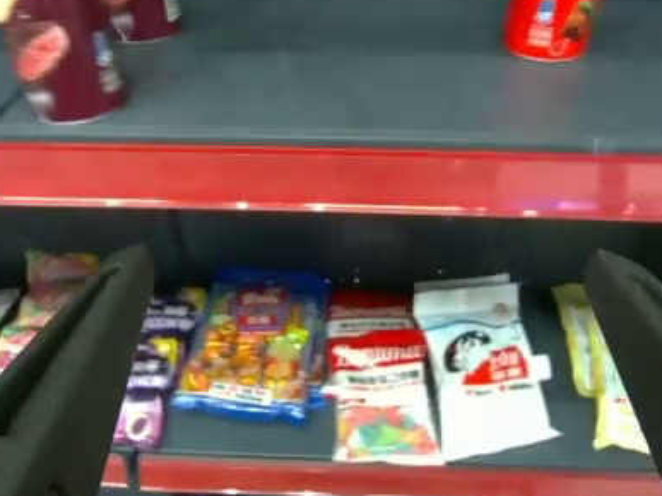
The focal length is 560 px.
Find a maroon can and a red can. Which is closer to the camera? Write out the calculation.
Maroon can: at (48, 11), depth ≈ 32.0 cm
Red can: at (534, 33), depth ≈ 42.6 cm
Comparison: 32.0 < 42.6
Closer to the camera: maroon can
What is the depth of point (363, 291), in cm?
80.8
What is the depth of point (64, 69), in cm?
34.3
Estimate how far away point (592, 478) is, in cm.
63.3
